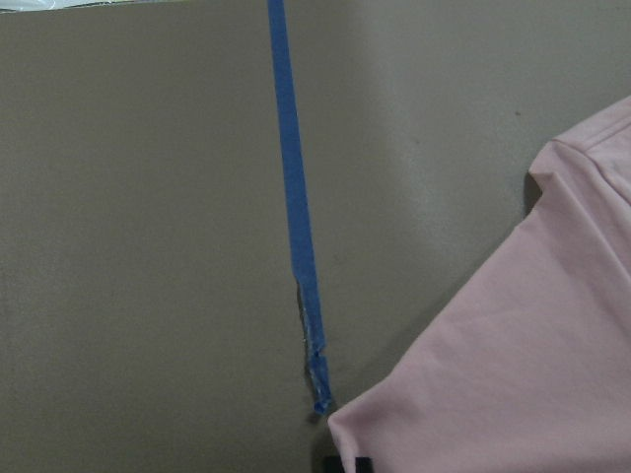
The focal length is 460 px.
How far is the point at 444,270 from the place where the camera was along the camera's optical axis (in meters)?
0.199

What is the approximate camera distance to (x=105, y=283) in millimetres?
196

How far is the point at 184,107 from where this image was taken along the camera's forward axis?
9.70 inches

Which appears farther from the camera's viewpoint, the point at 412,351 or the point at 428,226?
the point at 428,226

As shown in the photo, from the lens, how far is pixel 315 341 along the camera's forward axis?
0.184m

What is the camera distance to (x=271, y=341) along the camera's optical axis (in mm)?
184

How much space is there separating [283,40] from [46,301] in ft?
0.622

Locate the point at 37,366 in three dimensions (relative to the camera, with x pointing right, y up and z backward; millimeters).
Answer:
(-109, -50, -179)

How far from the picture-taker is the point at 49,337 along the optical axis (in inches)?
7.26

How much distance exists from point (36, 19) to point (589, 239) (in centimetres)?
33.5

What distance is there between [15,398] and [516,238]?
0.708 ft

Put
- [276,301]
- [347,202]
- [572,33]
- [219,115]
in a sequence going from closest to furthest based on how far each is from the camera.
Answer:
1. [276,301]
2. [347,202]
3. [219,115]
4. [572,33]

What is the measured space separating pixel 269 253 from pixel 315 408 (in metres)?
0.068

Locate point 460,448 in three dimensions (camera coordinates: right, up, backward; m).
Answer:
(0.052, -0.075, -0.164)

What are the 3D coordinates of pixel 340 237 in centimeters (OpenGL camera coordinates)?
(1.1, 0.1, -20.7)

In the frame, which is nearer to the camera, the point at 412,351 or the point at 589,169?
the point at 412,351

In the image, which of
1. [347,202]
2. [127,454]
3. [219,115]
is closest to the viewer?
[127,454]

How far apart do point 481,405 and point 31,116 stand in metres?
0.259

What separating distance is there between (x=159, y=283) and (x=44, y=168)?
0.298 feet

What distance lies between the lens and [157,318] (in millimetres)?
188

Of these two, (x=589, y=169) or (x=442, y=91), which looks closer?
(x=589, y=169)

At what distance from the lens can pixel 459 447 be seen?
164 millimetres

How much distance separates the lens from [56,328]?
186 mm
